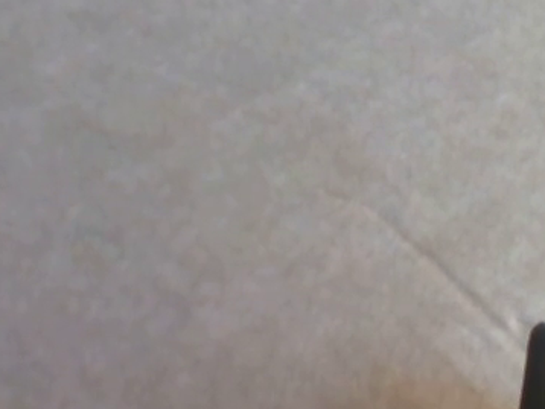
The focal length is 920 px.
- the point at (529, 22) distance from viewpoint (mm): 163
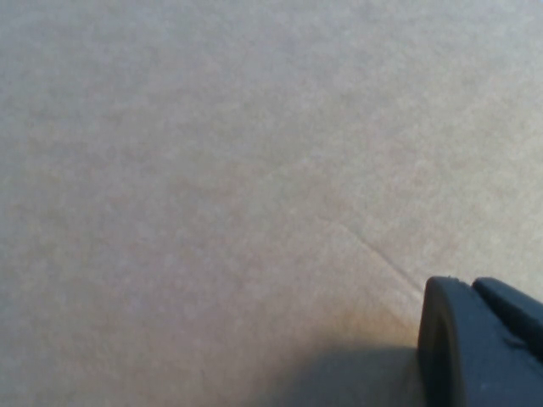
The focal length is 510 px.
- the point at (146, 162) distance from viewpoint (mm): 145
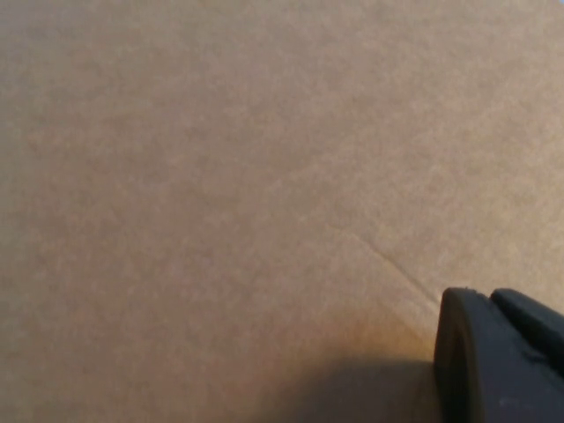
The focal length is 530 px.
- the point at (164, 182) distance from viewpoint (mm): 142
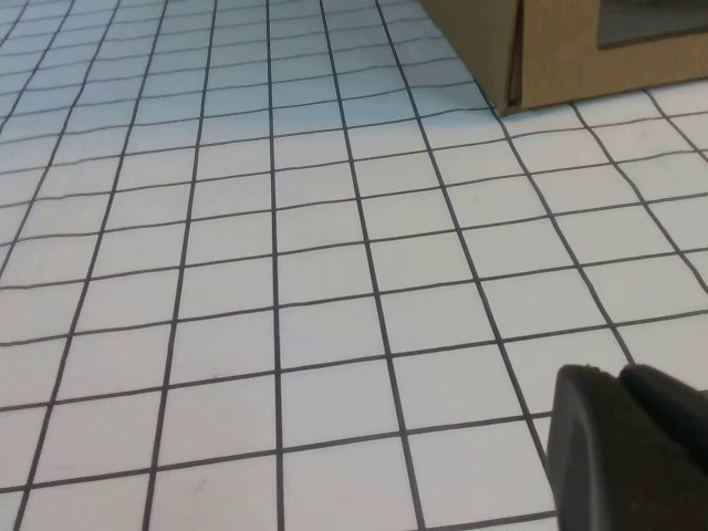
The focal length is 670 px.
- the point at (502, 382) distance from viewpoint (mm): 271
